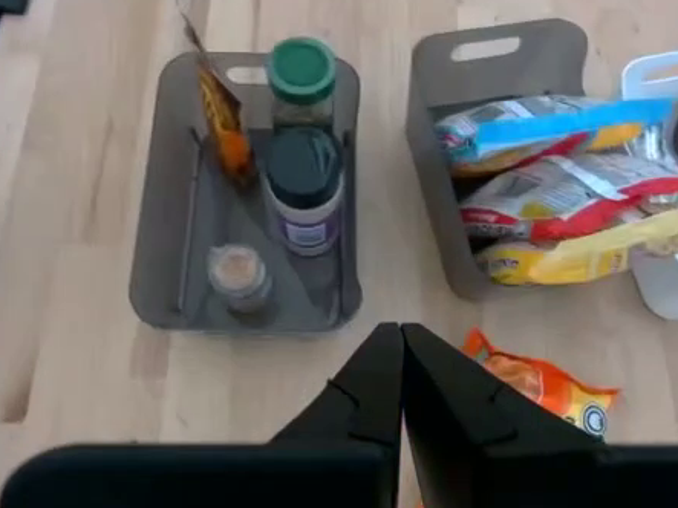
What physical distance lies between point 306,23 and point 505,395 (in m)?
0.460

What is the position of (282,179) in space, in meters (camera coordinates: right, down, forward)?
(-0.032, -0.043, 0.286)

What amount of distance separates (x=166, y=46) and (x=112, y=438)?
33.1cm

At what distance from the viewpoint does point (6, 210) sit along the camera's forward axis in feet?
1.289

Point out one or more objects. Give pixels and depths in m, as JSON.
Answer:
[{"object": "upright grey bin", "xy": [493, 71], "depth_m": 0.407}]

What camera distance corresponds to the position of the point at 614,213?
26.7 cm

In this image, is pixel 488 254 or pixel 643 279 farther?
pixel 643 279

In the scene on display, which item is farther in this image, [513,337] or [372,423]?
[513,337]

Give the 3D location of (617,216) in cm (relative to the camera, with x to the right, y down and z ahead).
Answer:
(15.3, -2.0, 26.6)

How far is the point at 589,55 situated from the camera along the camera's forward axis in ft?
1.523

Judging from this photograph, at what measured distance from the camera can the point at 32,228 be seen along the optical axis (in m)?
0.389

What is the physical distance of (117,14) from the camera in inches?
17.95

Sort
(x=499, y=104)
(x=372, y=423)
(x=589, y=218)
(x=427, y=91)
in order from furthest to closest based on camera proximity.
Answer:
1. (x=427, y=91)
2. (x=499, y=104)
3. (x=589, y=218)
4. (x=372, y=423)

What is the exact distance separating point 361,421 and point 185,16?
0.485m

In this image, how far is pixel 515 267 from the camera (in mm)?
277

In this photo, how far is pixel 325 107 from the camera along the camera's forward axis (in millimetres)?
329

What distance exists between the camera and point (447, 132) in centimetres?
35.0

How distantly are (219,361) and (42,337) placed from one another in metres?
0.131
